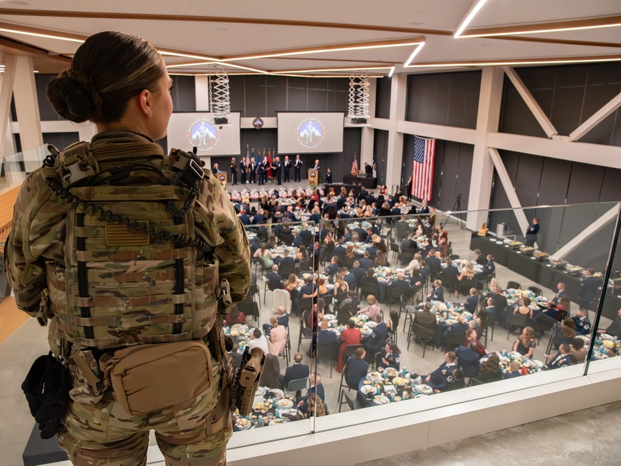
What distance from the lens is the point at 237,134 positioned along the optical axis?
67.3ft

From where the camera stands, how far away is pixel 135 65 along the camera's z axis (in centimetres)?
108

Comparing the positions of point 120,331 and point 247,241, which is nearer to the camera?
point 120,331

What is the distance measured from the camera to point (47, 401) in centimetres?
124

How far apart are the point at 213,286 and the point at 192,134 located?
19.7 m

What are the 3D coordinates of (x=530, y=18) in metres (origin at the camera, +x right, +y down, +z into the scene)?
(2.40, -2.35, 5.12)

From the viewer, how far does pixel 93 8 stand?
188 inches

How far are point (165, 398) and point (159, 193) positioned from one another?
51cm

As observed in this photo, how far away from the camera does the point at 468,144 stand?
14.7 metres

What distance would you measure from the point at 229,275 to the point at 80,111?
1.88 feet

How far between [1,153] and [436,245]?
10737 millimetres

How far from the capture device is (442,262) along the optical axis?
13.7ft

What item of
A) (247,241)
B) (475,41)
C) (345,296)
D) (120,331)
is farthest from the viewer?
(475,41)

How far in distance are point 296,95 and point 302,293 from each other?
19.9 metres

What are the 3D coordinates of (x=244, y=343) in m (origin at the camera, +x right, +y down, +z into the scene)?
(-0.34, 0.57, 2.38)

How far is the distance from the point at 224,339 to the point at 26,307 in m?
0.57

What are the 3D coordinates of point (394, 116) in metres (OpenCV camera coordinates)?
(3.30, -4.62, 18.37)

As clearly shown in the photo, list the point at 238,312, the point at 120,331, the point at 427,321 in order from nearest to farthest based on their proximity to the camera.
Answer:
1. the point at 120,331
2. the point at 238,312
3. the point at 427,321

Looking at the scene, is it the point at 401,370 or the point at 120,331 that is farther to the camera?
the point at 401,370

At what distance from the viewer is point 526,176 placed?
12.5 m

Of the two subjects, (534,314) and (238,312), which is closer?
(238,312)

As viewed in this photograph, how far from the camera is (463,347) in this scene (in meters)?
3.92

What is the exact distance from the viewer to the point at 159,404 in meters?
1.13
